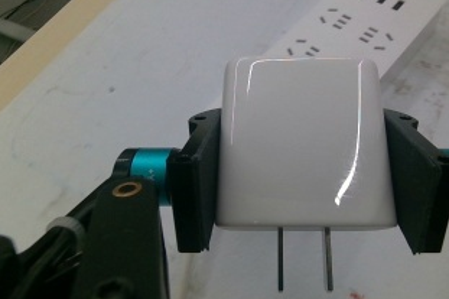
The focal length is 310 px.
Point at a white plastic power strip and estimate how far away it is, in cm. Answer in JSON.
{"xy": [371, 20], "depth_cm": 25.1}
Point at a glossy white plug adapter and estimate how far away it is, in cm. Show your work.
Position in the image: (303, 172)
Edge pixels: (306, 59), (306, 228)
Size in the image = 228 - 59 = 169 px
Real size ~ 5.1 cm
Depth = focal length * real size / size in the image = 310 * 5.1 / 169 = 9.4 cm
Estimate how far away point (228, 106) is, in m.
0.099
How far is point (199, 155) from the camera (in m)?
0.078
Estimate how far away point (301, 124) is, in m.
0.093
